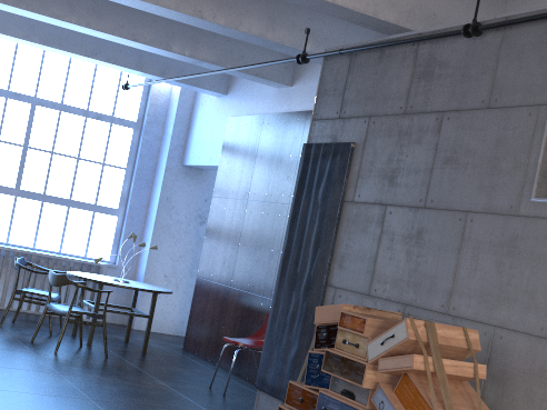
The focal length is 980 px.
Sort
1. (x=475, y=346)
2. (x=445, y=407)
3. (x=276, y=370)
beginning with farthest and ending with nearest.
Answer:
(x=276, y=370) > (x=475, y=346) > (x=445, y=407)

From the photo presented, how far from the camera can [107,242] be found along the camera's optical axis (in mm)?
14636

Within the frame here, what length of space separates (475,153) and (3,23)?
7.52 meters

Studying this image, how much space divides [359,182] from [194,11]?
2.44 m

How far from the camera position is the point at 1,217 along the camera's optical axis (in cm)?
1396

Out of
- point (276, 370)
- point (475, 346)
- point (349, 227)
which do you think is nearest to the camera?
point (475, 346)

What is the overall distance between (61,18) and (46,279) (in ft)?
15.2

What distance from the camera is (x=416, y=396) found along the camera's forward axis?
546 cm

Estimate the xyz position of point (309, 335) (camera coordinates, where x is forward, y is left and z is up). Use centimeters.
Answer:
(799, -30, -106)

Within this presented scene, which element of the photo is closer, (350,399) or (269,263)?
(350,399)

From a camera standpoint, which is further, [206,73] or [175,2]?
[206,73]

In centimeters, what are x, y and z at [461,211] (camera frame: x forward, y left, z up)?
(657, -126, -5)

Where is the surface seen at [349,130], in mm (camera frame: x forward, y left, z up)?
(8148, -628, 609)

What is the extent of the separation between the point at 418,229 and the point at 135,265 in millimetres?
8366

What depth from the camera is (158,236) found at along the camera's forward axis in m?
14.4

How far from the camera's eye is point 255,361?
36.5 feet

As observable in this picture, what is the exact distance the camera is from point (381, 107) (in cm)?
776

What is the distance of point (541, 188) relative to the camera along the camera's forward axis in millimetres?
5971

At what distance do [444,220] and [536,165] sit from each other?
36.0 inches

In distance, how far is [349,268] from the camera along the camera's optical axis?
771cm

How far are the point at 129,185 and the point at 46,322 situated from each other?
2.65 metres

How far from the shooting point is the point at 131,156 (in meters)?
14.7

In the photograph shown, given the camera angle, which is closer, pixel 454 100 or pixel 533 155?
pixel 533 155
